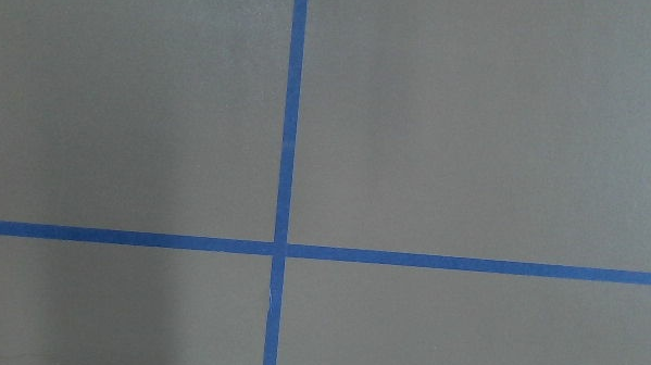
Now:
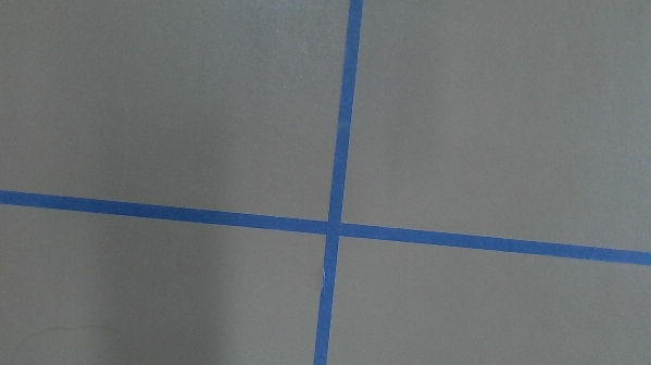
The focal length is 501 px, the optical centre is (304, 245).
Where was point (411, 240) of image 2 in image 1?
[357, 260]
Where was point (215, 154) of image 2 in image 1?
[157, 175]
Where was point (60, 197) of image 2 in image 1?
out of view
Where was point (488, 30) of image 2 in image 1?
[431, 50]
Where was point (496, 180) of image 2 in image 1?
[440, 199]
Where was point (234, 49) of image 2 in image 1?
[174, 67]
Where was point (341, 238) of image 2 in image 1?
[287, 259]
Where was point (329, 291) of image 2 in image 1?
[276, 313]
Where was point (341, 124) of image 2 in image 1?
[286, 144]
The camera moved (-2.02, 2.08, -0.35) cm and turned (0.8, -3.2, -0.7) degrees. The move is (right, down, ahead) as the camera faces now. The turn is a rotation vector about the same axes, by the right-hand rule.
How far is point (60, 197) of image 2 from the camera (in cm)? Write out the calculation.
Same point in image 1: out of view, so can't triangulate
Estimated depth ≈ 37.4 cm
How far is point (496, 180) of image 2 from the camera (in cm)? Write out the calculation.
Same point in image 1: (440, 199)
Lens distortion: small
With the camera's turn undone = (440, 199) rotated by (-0.8, 3.2, 0.7) degrees = (471, 207)
Shift in y = 207 − 180 = 27 px
Pixels from centre = 207 − 245 = -38 px
Depth = (focal length × move down − pixels from centre × move ahead) ÷ shift = (501 × 2.08 − (-38) × (-0.35)) ÷ 27 = (1042.08 − 13.3) ÷ 27 = 1028.78 ÷ 27 = 38.1 cm
